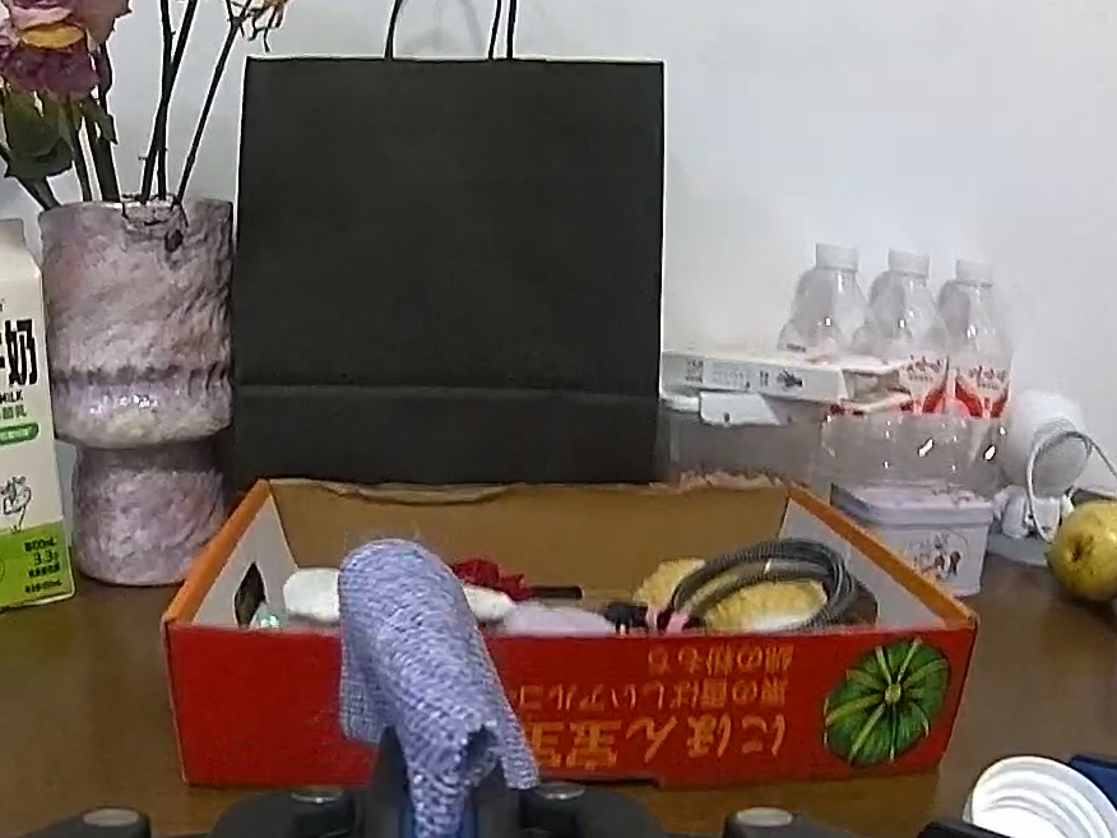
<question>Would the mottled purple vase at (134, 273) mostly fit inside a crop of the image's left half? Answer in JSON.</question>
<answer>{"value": "yes"}</answer>
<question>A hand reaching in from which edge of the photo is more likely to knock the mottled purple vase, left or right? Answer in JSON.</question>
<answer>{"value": "left"}</answer>
